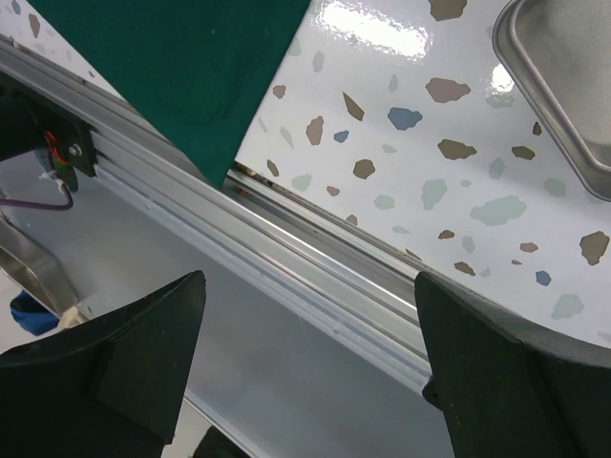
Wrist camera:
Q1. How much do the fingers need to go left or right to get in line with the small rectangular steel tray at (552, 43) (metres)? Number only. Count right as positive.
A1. +0.098

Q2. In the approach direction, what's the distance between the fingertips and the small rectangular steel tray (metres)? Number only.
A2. 0.075

